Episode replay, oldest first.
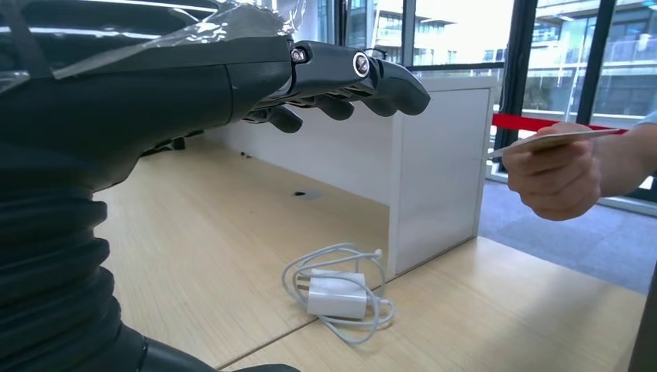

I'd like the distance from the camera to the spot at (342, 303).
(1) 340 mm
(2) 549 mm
(1)
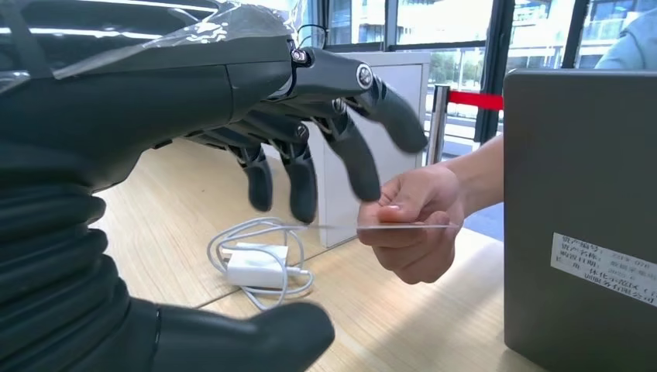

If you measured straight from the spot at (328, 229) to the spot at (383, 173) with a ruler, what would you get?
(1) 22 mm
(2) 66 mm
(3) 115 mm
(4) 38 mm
(3)
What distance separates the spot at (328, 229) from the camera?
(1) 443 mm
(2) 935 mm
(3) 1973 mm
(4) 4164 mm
(1)
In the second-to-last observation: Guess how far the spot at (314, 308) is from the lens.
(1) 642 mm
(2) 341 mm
(2)
